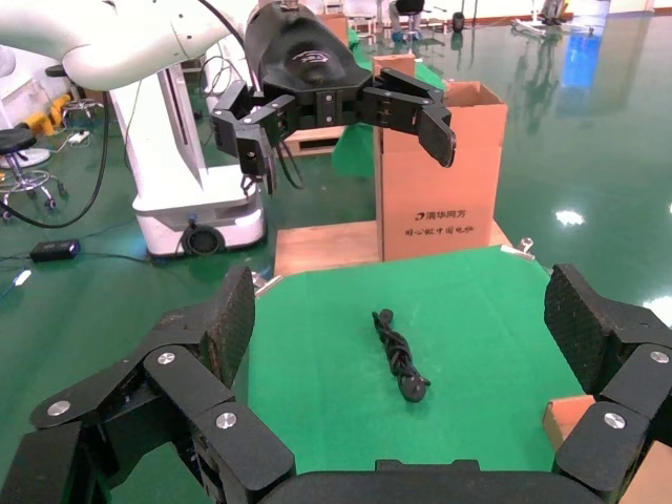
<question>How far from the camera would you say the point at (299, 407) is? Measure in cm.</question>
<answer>Depth: 68.1 centimetres.</answer>
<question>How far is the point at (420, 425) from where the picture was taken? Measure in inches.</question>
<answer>It's roughly 25.1 inches from the lens.</answer>
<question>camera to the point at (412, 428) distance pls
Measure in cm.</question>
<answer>Close to 63.5 centimetres.</answer>
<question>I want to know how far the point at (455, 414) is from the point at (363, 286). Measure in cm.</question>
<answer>Close to 33.7 centimetres.</answer>
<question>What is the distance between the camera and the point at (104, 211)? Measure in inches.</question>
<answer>107.9 inches from the camera.</answer>
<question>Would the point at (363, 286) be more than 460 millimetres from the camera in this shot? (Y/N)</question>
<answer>Y</answer>
